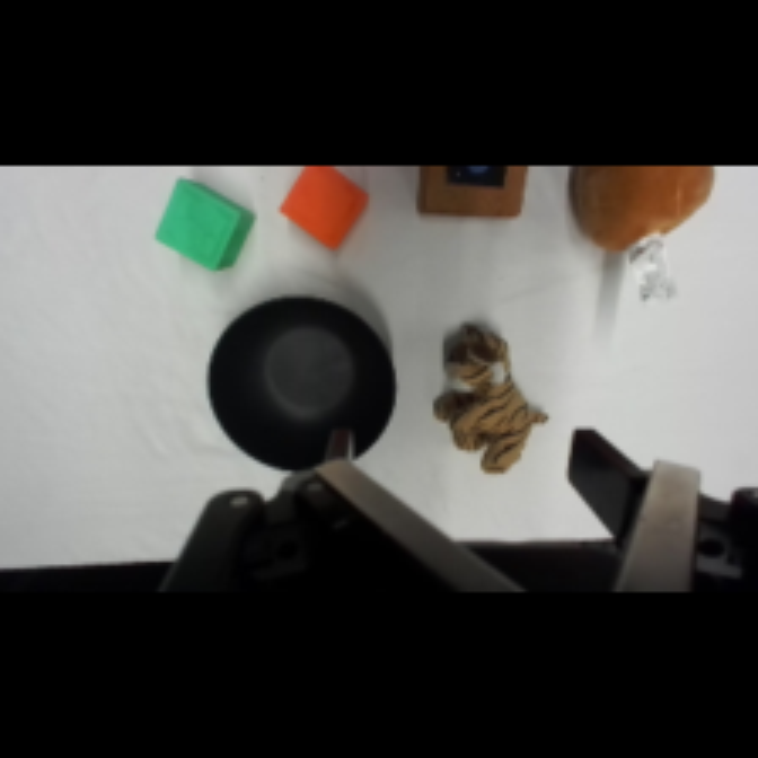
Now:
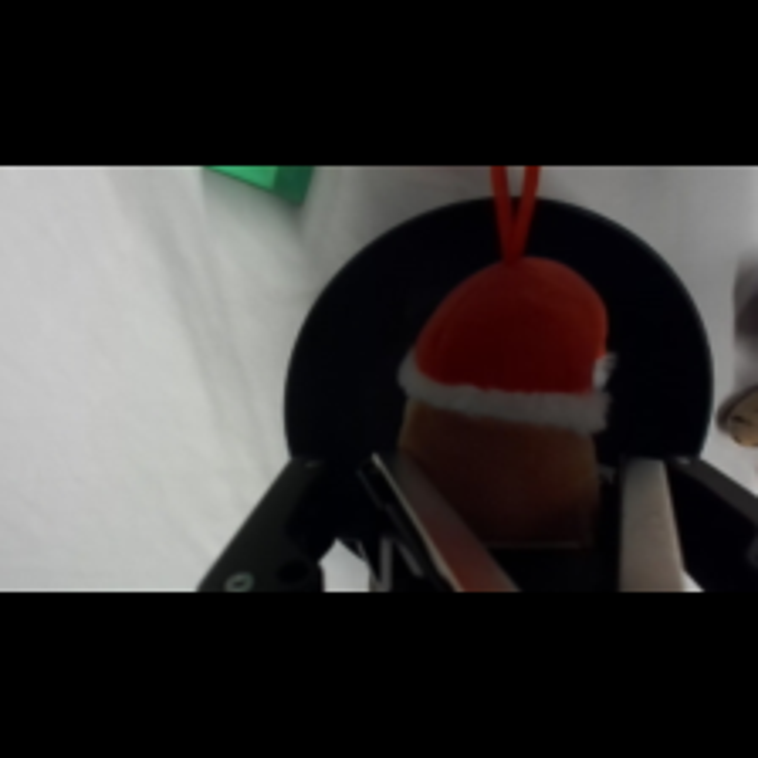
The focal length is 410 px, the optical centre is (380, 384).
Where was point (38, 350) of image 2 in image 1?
[69, 316]
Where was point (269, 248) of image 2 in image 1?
[212, 285]
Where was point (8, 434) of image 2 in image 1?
[39, 361]
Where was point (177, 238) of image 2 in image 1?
[162, 271]
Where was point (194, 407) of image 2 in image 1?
[158, 362]
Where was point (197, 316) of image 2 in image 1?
[168, 313]
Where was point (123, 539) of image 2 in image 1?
[103, 432]
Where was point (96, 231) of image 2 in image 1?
[115, 259]
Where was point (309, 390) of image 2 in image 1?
[222, 363]
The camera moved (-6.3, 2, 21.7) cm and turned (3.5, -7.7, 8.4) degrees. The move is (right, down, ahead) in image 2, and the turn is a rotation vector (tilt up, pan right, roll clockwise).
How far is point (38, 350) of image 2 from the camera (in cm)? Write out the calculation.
In image 1: (69, 316)
Lens distortion: small
With the camera's turn undone = (69, 316) rotated by (-3.5, 7.7, -8.4) degrees = (145, 384)
Parallax in x = 145 − 38 = 107 px
Pixels from centre = 145 − 380 = -235 px
Depth = (focal length × move right − pixels from centre × move ahead) / parallax = (410 × (-6.3) − (-235) × 21.7) / 107 = (-2583 − (-5099.5)) / 107 = 2516.5 / 107 = 23.5 cm
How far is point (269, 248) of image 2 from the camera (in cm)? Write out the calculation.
In image 1: (212, 285)
Lens distortion: small
With the camera's turn undone = (212, 285) rotated by (-3.5, 7.7, -8.4) degrees = (265, 335)
Parallax in y = 335 − 248 = 87 px
Pixels from centre = 335 − 384 = -49 px
Depth = (focal length × move down − pixels from centre × move ahead) / parallax = (410 × 2 − (-49) × 21.7) / 87 = (820 − (-1063.3)) / 87 = 1883.3 / 87 = 21.6 cm
